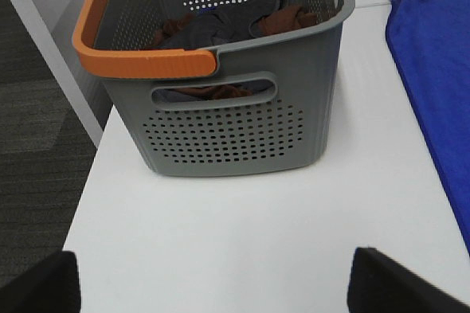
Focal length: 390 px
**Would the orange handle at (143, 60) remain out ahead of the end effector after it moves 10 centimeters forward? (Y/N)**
Y

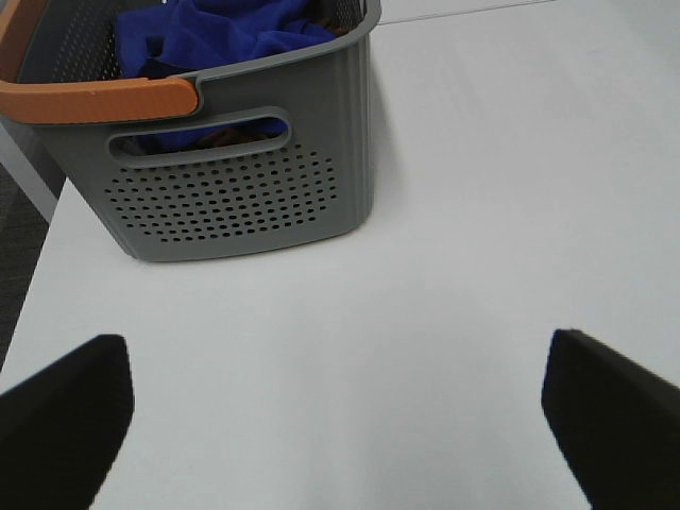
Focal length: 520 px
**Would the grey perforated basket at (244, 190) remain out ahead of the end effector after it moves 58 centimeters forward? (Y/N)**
N

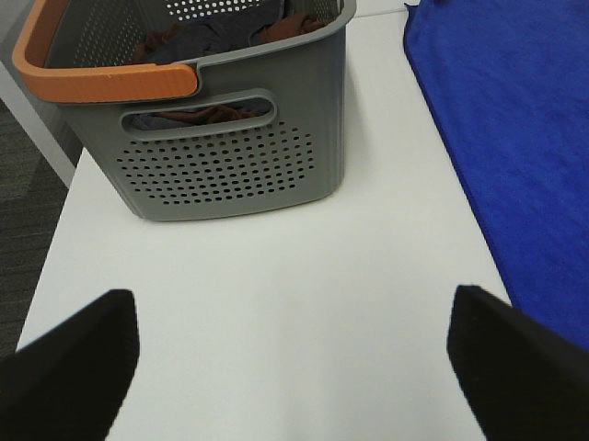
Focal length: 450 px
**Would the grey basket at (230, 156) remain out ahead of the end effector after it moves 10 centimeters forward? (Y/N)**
Y

